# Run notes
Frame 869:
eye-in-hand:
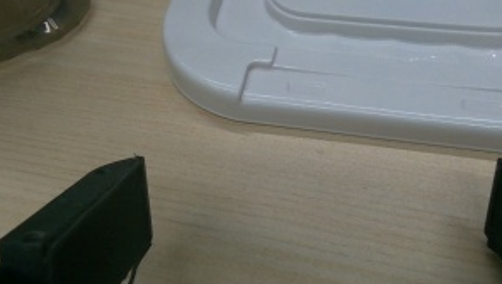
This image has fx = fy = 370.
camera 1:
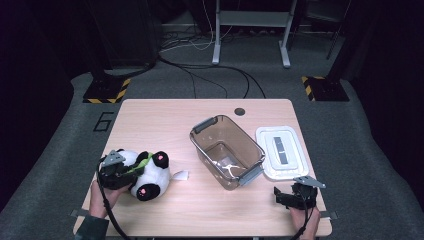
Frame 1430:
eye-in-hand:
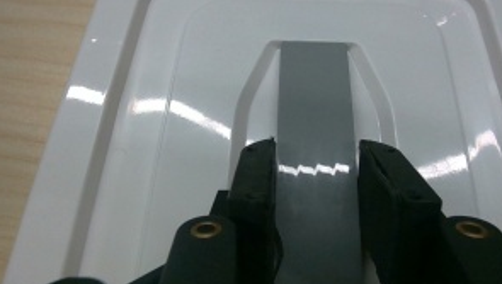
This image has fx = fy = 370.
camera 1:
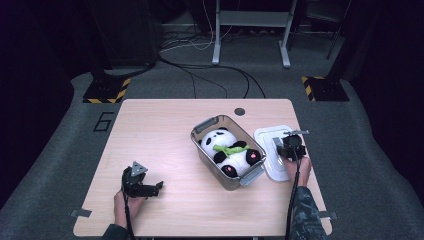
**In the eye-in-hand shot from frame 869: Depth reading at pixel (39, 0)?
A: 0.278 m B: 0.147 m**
B

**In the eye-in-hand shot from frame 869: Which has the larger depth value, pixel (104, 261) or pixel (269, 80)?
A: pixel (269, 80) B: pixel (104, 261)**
A

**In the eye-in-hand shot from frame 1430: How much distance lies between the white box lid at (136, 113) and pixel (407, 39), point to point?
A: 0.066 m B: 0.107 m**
B

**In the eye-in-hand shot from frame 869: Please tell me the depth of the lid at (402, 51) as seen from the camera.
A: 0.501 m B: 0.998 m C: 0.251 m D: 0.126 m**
D

